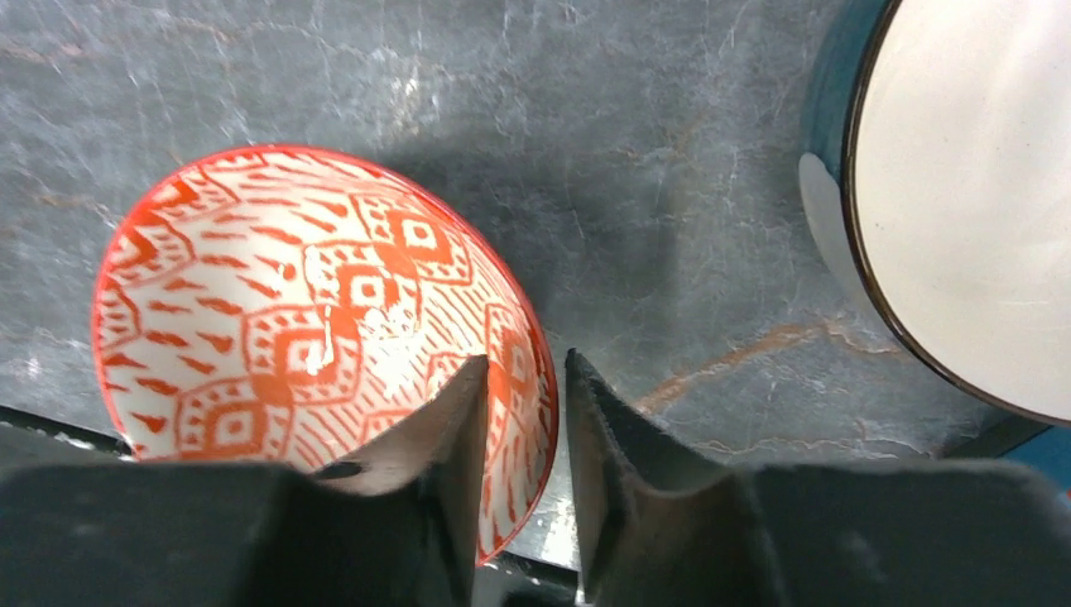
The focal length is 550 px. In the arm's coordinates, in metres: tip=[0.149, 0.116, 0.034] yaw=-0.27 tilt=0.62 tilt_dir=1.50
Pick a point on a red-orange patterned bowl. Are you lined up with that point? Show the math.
Red-orange patterned bowl: at (302, 296)
Spot straight below the gripper: (527, 366)
Error right in the picture ≈ -0.071 m
Error up in the picture ≈ 0.014 m
Picture right, in the arm's axes = (cos(yaw), sin(yaw)) = (cos(-0.27), sin(-0.27)) = (0.964, -0.267)
Picture up, in the arm's axes = (-sin(yaw), cos(yaw)) = (0.267, 0.964)
Move = error right * picture right + error up * picture up = -0.071 * (0.964, -0.267) + 0.014 * (0.267, 0.964) = (-0.065, 0.032) m
New position = tip + move = (0.149, 0.116) + (-0.065, 0.032) = (0.084, 0.148) m
Length of the move = sqrt((-0.065)^2 + 0.032^2) = 0.072 m
Lined up (within 0.02 m)? 0.072 >= 0.02, so no
